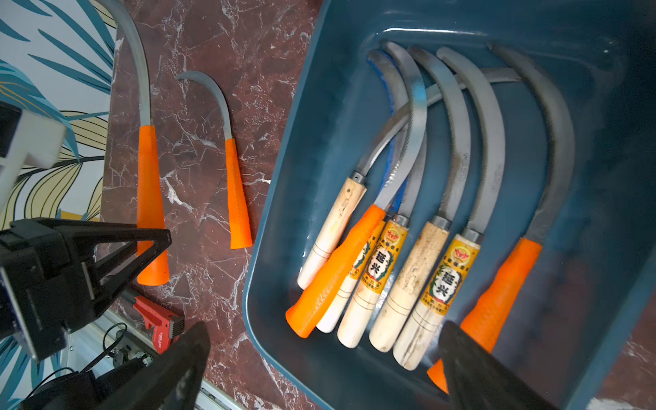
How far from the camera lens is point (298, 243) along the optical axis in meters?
0.28

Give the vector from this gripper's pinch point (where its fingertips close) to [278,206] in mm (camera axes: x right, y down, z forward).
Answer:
(-44, -47, 136)

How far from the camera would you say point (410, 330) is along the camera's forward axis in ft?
0.71

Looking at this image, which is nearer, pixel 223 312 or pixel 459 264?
pixel 459 264

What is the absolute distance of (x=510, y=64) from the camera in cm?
20.0

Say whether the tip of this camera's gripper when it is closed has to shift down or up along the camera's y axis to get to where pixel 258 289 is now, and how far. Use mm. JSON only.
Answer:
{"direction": "down", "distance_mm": 35}

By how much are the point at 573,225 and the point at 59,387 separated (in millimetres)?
591

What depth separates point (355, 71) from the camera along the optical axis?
0.25 m

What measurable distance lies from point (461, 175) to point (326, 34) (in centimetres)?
16.8

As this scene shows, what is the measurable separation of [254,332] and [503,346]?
0.747 ft

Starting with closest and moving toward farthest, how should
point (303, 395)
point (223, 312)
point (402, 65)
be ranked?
point (402, 65) < point (303, 395) < point (223, 312)

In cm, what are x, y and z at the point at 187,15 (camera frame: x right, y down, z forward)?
(-21.7, -28.1, 37.2)

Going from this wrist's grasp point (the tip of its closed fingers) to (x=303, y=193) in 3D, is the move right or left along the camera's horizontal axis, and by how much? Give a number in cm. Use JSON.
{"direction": "left", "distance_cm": 2.1}

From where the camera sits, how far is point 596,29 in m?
0.17

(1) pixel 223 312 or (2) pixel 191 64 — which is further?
(2) pixel 191 64

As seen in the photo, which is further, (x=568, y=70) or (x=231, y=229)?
(x=231, y=229)

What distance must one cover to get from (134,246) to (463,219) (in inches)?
12.47

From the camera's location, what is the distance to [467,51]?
21.5cm

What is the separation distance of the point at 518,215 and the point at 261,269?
24.4 centimetres

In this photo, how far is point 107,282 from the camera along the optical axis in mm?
179

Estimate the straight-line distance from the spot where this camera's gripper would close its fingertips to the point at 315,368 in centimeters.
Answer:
16.7

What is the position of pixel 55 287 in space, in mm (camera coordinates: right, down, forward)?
(-160, 48, 138)

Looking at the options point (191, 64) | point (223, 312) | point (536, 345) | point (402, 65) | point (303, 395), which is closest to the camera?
point (536, 345)

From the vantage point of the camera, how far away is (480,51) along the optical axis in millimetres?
211

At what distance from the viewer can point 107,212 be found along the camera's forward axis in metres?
0.47

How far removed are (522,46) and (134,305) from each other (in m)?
0.62

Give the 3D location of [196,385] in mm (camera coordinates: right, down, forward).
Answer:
(-47, 64, 86)
